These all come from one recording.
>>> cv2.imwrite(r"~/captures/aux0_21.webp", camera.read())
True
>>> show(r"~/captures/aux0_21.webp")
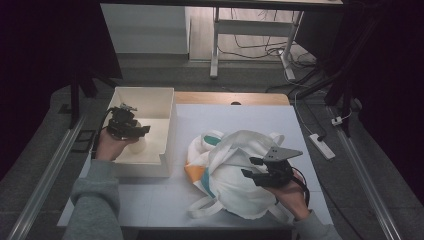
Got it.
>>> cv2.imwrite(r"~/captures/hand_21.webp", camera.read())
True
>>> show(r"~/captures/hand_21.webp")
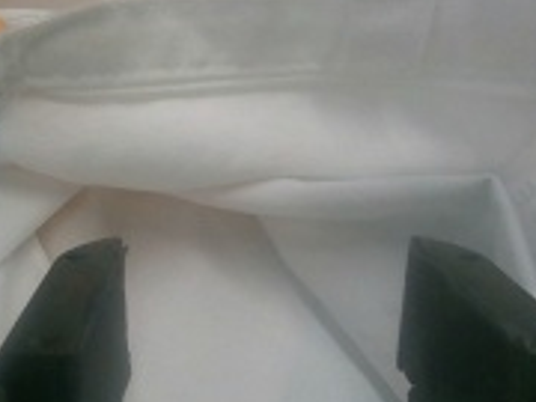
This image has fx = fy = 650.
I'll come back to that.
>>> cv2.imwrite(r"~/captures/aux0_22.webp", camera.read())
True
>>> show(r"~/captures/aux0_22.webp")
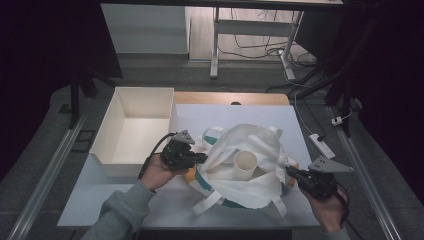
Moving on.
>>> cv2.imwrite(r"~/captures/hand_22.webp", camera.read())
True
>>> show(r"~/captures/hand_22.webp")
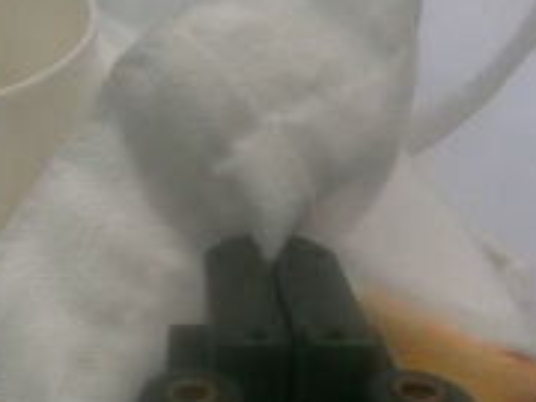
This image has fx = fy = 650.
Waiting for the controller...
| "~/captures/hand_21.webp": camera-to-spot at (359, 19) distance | 192 millimeters |
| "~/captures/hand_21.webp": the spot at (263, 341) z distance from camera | 216 millimeters |
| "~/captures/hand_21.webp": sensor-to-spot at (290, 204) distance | 206 millimeters |
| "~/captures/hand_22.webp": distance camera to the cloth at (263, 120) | 109 millimeters |
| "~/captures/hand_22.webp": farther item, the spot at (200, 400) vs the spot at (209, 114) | the spot at (209, 114) |
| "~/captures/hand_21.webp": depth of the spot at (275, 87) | 201 millimeters |
